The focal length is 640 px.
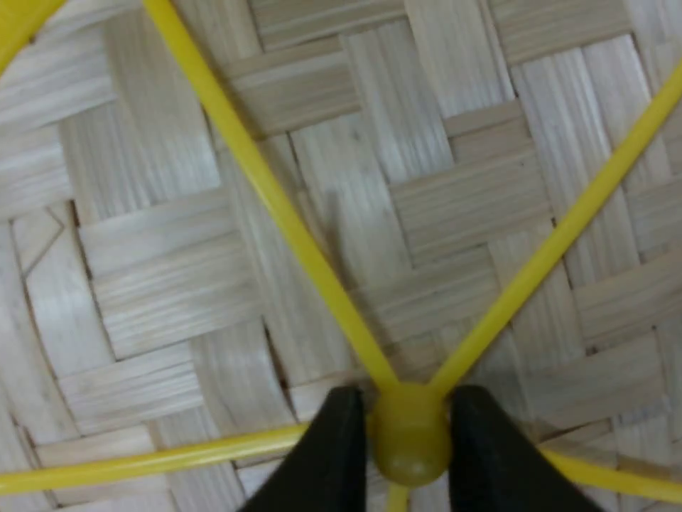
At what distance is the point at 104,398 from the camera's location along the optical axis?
13.2cm

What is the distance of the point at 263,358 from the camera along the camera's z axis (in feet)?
0.42

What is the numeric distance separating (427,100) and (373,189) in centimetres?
2.0

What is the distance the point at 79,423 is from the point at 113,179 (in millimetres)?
50

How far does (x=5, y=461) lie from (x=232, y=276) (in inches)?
2.53

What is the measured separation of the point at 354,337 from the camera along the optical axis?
0.401 ft

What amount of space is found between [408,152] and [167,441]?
0.07 metres

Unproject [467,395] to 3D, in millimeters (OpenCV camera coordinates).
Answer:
(21, 24, 108)

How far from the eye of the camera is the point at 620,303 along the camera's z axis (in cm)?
12.9

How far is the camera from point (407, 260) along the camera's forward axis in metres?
0.12

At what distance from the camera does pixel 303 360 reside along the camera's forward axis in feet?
0.41

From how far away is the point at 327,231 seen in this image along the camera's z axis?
0.401 ft

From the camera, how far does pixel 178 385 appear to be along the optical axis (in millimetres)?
130

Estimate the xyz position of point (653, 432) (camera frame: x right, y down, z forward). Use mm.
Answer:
(69, 39, 138)

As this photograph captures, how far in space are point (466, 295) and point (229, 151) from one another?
5.3cm

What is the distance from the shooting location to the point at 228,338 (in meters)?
0.13

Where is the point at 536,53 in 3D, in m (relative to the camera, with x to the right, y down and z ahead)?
(0.038, -0.039, 0.123)

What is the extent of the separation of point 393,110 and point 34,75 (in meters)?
0.07
